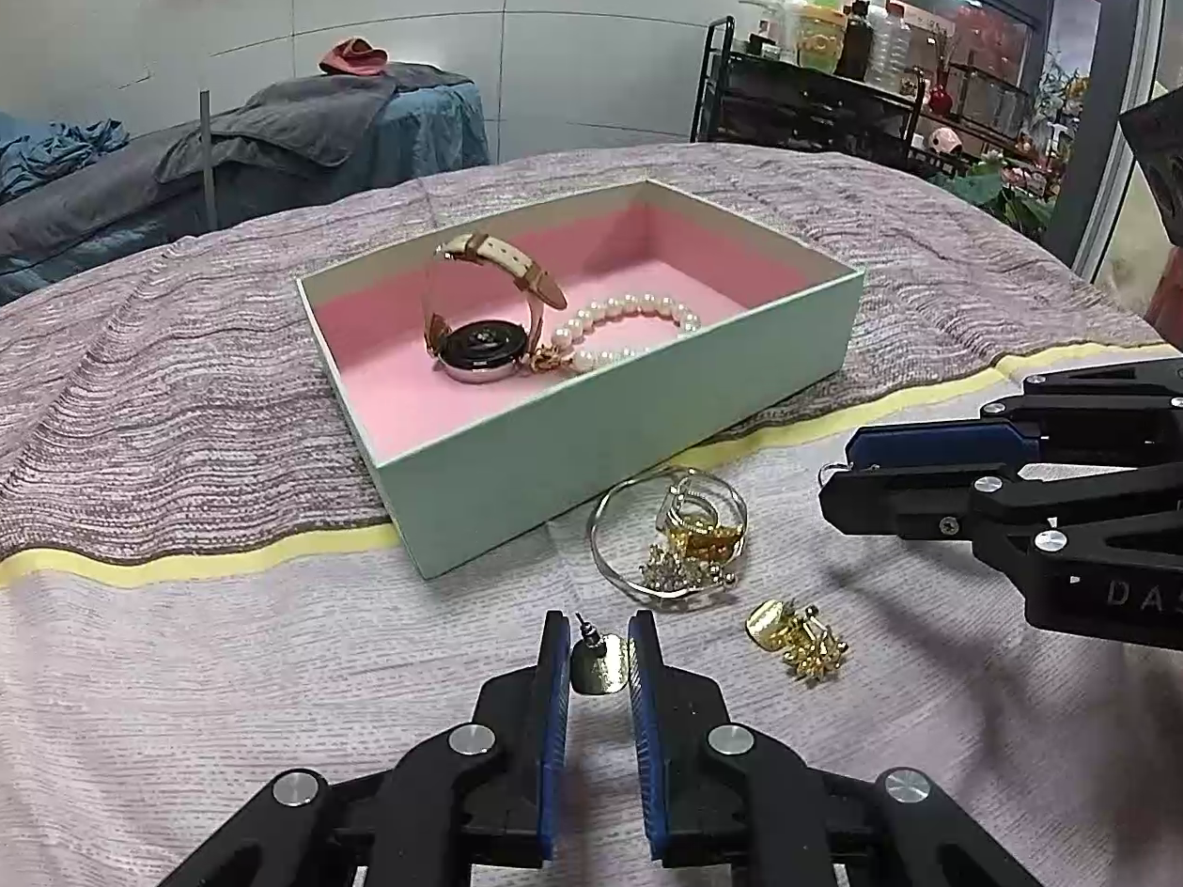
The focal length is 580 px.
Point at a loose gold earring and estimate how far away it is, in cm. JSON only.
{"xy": [795, 630], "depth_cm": 15.1}
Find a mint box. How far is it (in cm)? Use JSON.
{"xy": [626, 446], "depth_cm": 18.5}
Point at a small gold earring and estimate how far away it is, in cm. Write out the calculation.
Pixel: (602, 672)
Endpoints: (599, 630), (599, 695)
Apparent size = 695 - 630 = 65 px
Actual size ≈ 1.4 cm
Depth = focal length · actual size / apparent size = 580 · 1.4 / 65 = 12.5 cm
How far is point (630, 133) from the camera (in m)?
1.254
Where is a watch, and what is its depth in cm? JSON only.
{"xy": [488, 324], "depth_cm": 25.6}
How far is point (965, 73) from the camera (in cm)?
301.3
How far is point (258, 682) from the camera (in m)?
0.136
